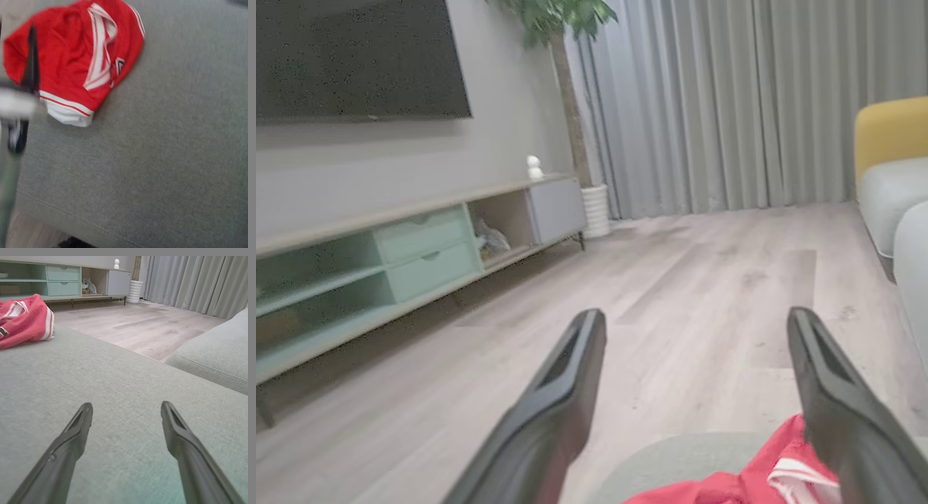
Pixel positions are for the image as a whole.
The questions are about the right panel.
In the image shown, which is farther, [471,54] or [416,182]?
[471,54]

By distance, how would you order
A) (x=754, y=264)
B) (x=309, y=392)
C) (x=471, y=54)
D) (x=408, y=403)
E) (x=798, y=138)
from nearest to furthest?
1. (x=408, y=403)
2. (x=309, y=392)
3. (x=754, y=264)
4. (x=471, y=54)
5. (x=798, y=138)

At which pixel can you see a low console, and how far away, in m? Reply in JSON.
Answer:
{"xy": [342, 276], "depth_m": 1.799}

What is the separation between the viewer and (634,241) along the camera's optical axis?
3089mm

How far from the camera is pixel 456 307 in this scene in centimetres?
235.2

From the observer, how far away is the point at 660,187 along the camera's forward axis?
3.830 metres

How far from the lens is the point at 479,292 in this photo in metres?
2.547

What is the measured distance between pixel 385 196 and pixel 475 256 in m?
0.479

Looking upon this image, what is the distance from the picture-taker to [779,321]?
4.775 feet

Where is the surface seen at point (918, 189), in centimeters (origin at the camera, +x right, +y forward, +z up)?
(115.2, 146.7, 23.4)

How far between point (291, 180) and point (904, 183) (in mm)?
2300

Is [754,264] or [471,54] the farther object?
[471,54]

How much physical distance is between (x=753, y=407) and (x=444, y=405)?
890 mm

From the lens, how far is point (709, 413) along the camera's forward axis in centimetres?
106.3

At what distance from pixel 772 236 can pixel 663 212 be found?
1410 mm

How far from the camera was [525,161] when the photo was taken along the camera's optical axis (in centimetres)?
316.4

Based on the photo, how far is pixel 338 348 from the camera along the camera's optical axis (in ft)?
6.925

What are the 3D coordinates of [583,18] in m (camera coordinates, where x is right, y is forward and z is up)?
(-0.034, 2.976, 1.414)

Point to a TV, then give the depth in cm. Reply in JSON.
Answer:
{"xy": [305, 29], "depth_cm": 193.6}
